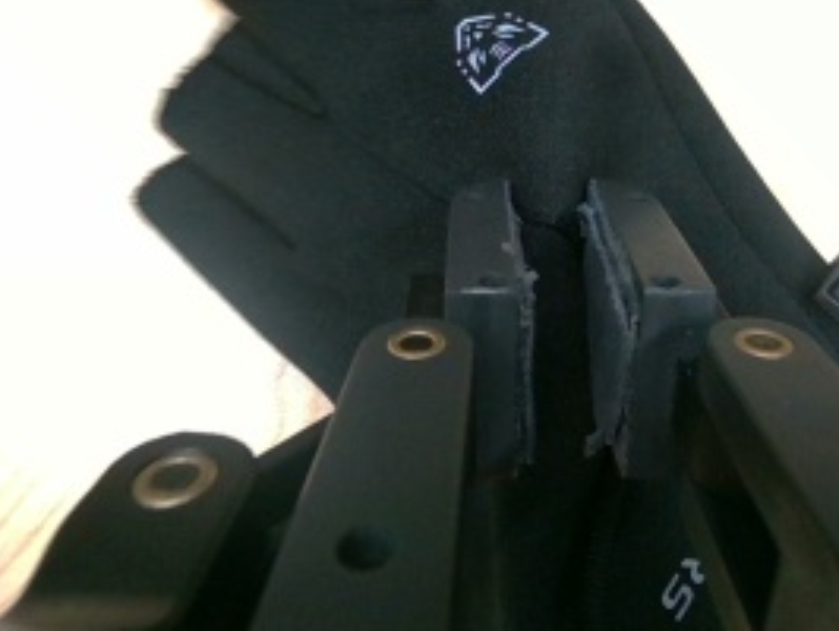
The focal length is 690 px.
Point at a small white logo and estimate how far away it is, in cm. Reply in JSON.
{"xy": [493, 36], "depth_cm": 12.2}
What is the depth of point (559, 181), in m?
0.122
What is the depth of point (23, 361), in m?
0.141
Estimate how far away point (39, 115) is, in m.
0.151
